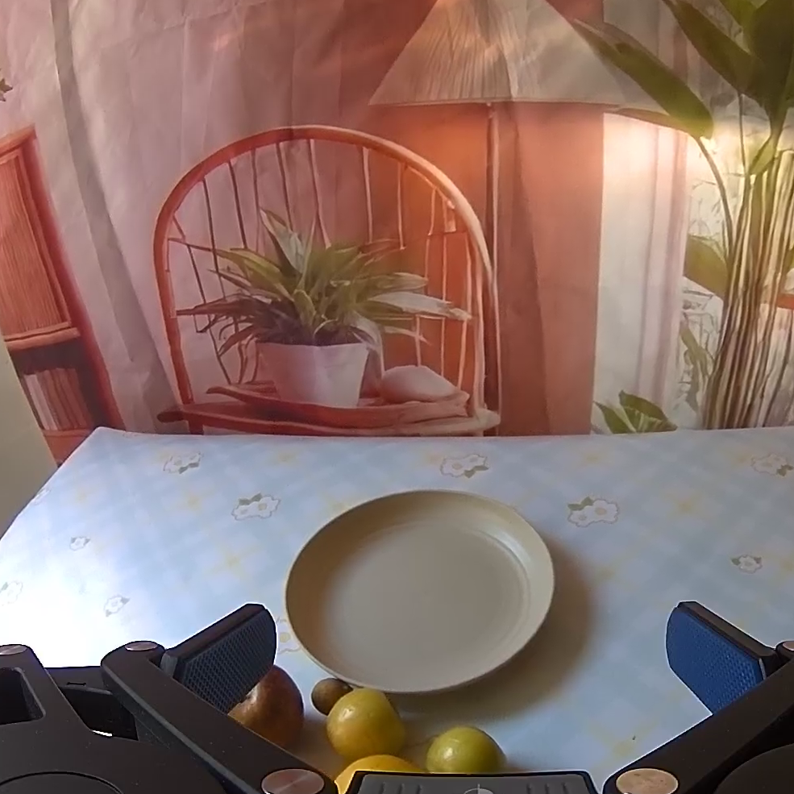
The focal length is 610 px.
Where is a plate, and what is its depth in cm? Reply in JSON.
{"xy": [416, 592], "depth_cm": 44.4}
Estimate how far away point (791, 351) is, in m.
0.618
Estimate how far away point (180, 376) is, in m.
0.723
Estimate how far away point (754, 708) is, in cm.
7.0
